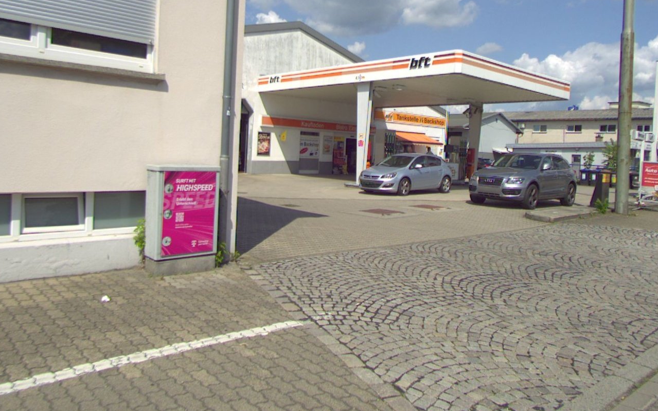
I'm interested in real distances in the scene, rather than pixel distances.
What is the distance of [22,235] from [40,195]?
0.43 m

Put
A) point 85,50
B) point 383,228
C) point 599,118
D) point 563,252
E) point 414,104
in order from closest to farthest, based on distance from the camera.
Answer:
point 85,50 → point 563,252 → point 383,228 → point 414,104 → point 599,118

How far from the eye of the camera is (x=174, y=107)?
567 centimetres

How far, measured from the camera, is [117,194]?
217 inches

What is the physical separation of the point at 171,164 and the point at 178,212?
509 millimetres

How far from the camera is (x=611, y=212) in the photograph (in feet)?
47.8

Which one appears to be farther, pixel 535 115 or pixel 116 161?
pixel 535 115

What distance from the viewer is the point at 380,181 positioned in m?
17.9

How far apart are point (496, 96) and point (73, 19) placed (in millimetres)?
22853

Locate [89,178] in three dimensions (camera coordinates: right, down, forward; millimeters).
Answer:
(-2460, -261, 5128)

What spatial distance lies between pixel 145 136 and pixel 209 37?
1.39 m

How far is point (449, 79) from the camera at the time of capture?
1995cm

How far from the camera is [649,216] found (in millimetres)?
14385

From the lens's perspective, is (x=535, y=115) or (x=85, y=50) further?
(x=535, y=115)

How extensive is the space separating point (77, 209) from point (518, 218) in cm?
1044

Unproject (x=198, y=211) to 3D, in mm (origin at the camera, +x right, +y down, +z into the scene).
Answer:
(-1449, 58, 5623)

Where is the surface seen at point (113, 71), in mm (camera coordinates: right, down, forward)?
(-2230, -1331, 5081)

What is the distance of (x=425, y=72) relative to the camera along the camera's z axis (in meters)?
18.6

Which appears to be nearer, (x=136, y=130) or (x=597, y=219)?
(x=136, y=130)

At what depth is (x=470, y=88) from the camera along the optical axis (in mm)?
22121

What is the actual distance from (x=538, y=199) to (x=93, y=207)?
13237 mm

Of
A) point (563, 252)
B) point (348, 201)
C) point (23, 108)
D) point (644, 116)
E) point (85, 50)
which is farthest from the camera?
point (644, 116)

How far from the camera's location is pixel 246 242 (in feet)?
25.5
